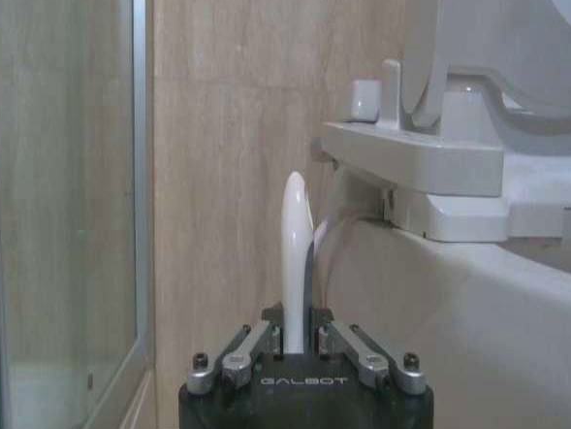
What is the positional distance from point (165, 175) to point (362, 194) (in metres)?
0.40

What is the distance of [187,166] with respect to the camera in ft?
2.13

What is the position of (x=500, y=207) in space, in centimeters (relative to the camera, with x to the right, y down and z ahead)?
(22.4, -0.6, 32.6)

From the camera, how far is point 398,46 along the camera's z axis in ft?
2.37

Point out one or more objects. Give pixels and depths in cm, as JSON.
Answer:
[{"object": "handle", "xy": [295, 263], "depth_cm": 17.2}]

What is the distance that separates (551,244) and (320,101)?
459 millimetres

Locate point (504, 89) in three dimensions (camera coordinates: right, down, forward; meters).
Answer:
(0.261, -0.111, 0.374)

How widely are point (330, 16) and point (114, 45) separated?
43.5cm

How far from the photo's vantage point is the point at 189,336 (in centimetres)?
64.9

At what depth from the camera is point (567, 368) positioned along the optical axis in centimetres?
19.4

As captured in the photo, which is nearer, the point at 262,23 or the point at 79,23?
the point at 79,23

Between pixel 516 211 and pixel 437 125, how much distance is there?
0.11 m

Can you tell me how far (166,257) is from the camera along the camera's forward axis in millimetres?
639

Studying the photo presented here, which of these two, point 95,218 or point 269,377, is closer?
point 269,377

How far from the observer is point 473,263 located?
0.26 m

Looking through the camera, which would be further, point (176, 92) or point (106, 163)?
point (176, 92)

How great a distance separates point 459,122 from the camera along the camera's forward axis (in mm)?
368

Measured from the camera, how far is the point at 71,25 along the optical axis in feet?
1.45
